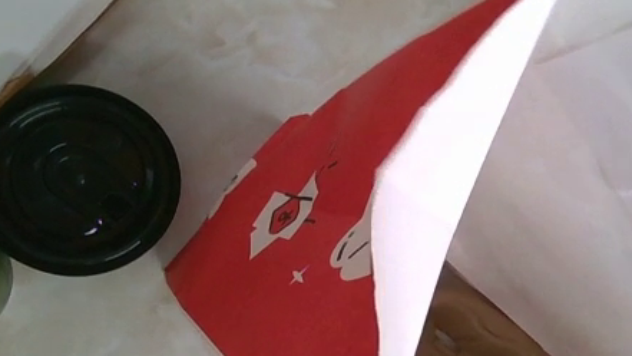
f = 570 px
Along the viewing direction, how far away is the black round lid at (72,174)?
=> I'd say 27.1 cm.
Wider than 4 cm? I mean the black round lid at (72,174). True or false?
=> true
